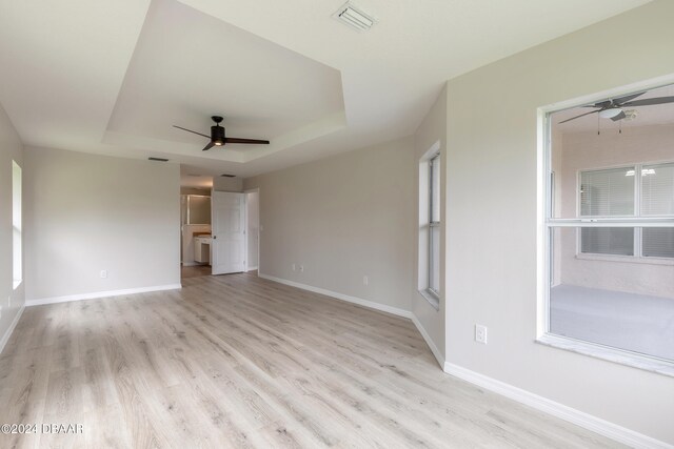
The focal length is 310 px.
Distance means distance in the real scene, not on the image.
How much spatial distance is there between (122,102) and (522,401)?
14.8 feet

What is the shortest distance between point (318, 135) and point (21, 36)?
2711 mm

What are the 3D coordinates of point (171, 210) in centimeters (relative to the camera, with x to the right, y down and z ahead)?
(-309, -25, 570)

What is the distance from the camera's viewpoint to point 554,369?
1952mm

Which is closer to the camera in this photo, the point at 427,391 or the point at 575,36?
the point at 575,36

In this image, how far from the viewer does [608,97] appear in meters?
1.81

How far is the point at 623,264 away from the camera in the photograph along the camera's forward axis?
1.87m

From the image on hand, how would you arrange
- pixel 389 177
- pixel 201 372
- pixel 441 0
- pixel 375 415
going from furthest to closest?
1. pixel 389 177
2. pixel 201 372
3. pixel 375 415
4. pixel 441 0

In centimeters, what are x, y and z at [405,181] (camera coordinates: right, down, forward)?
(90, -56, 398)

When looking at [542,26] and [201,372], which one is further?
[201,372]

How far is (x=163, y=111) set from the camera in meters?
3.59

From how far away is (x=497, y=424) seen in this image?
1876 mm

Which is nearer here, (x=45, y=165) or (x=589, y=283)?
(x=589, y=283)

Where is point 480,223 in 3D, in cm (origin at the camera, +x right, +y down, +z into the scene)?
(108, -1, 229)

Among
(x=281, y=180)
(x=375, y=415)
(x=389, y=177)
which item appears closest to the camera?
(x=375, y=415)

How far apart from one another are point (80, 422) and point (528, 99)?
3.54 m

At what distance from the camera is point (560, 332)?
6.72 feet

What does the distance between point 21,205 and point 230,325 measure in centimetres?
361

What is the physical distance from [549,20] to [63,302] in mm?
6639

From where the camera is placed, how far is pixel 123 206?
525 centimetres

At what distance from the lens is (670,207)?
167 cm

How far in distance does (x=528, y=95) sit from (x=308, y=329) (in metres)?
3.04

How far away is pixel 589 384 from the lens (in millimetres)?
1820
